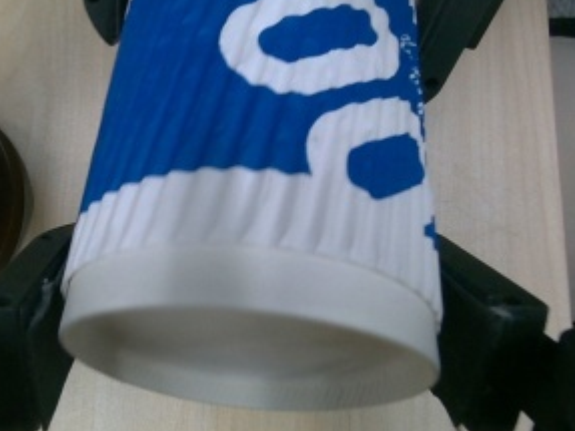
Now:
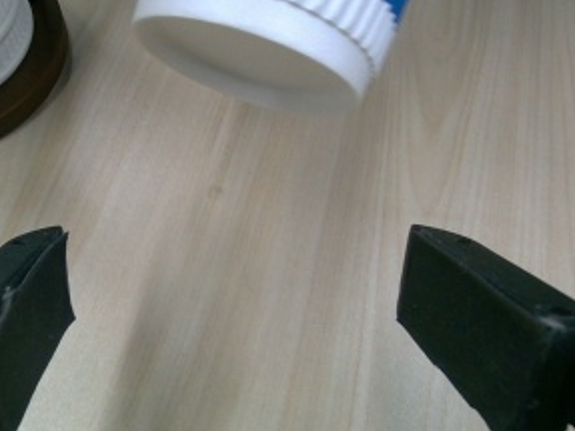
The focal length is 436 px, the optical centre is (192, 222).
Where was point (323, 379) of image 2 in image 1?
[323, 427]
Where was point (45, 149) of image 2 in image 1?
hidden
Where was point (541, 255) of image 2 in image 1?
[502, 261]
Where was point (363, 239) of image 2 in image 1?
hidden
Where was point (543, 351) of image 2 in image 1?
on the gripper
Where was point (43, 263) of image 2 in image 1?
on the gripper
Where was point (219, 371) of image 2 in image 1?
out of view
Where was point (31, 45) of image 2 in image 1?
out of view
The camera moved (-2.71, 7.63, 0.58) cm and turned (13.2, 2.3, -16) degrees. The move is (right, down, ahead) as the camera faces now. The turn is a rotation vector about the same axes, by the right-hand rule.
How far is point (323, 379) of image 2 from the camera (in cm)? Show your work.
Same point in image 1: (323, 427)
Lens distortion: small
Without the rotation = (323, 427) rotated by (-13.2, -2.3, 16) degrees = (238, 596)
Shift in y = 596 - 379 = 217 px
Pixels from centre = 596 - 222 = 374 px
Depth = (focal length * move down - pixels from centre * move ahead) / shift = (436 * 7.63 - 374 * 0.58) / 217 = (3326.68 - 216.92) / 217 = 3109.76 / 217 = 14.3 cm
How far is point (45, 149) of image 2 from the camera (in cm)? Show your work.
Same point in image 1: hidden, so can't triangulate
Depth: about 17.2 cm
